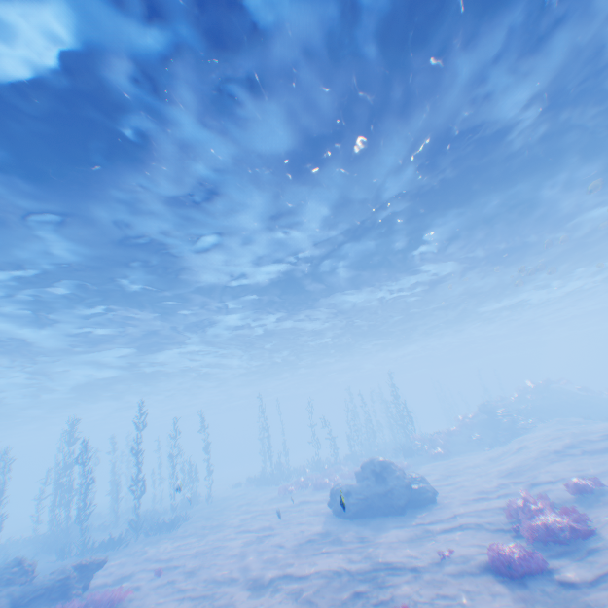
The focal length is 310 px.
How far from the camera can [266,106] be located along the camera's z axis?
8846mm

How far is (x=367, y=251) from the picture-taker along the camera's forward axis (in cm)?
1768

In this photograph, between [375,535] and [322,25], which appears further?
[375,535]

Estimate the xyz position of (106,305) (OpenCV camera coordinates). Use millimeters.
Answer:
(-11385, 90, 17918)

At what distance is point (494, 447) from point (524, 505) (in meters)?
15.0

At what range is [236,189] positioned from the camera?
11.5 metres

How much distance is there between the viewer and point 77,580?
11.4 m

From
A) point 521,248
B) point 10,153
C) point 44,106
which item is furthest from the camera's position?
point 521,248

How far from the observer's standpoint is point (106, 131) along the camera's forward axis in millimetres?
8665

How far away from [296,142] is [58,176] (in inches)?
297

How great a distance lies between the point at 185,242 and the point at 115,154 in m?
4.90

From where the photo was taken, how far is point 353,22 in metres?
7.36

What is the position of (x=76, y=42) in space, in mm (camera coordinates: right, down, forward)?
(-4978, -5728, 6744)

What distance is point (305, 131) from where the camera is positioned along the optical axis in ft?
32.3

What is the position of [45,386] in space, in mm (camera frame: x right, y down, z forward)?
(-25519, 8113, 30714)

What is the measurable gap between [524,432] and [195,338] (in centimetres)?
2786

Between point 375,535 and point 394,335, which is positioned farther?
point 394,335

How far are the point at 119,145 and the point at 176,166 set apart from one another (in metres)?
1.65

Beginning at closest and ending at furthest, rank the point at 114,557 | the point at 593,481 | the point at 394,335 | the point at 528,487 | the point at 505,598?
the point at 505,598, the point at 593,481, the point at 528,487, the point at 114,557, the point at 394,335

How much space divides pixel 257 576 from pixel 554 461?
14105mm

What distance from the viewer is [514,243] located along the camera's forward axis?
801 inches

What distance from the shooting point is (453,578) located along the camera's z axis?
7.99 m

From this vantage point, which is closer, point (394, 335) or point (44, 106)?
point (44, 106)
